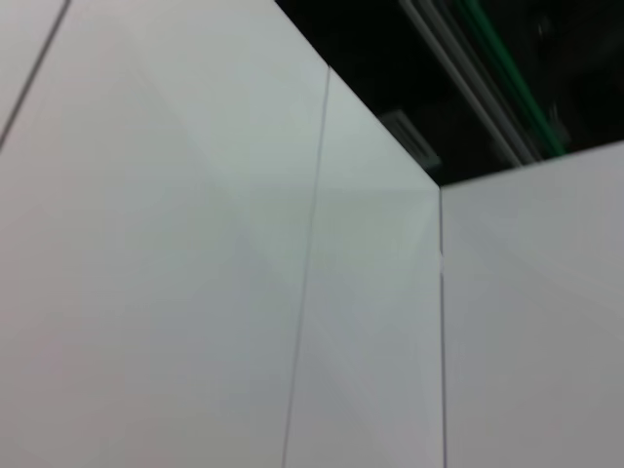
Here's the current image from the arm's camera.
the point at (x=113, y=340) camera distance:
0.51 meters
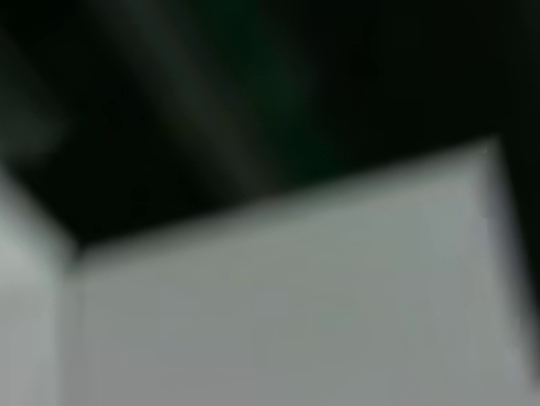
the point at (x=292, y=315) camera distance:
1.11 meters
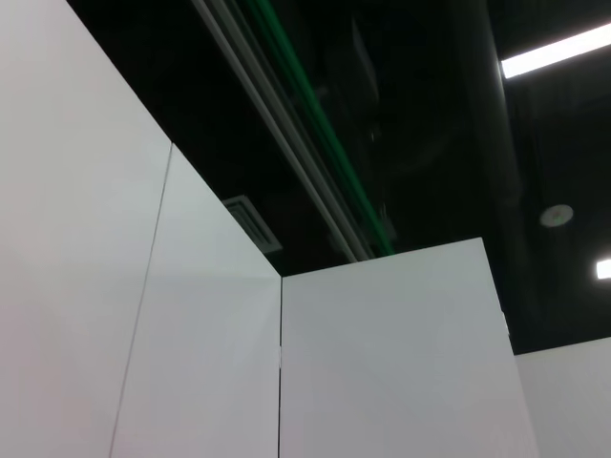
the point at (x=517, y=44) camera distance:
2.72 meters
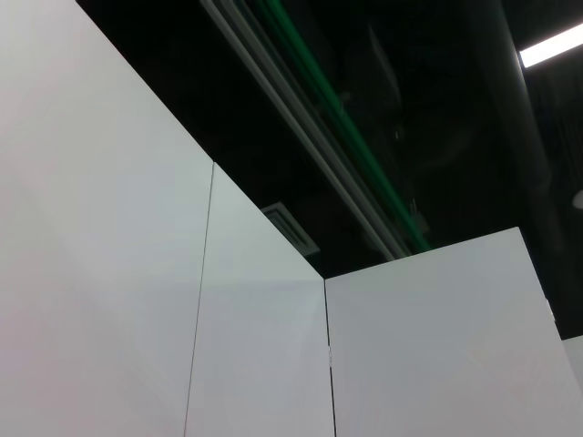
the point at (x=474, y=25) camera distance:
2.59 meters
